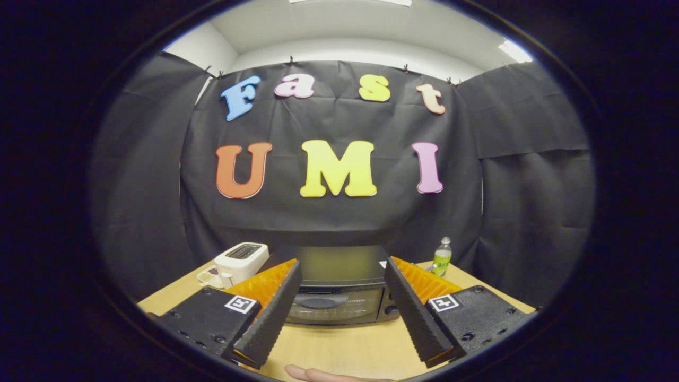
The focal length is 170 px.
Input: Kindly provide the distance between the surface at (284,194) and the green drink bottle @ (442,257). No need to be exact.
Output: 69 cm
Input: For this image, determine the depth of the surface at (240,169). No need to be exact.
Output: 74 cm
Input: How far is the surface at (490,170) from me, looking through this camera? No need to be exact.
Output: 76 cm
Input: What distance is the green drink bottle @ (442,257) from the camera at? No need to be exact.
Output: 46 cm
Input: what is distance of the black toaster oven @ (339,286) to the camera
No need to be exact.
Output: 28 cm
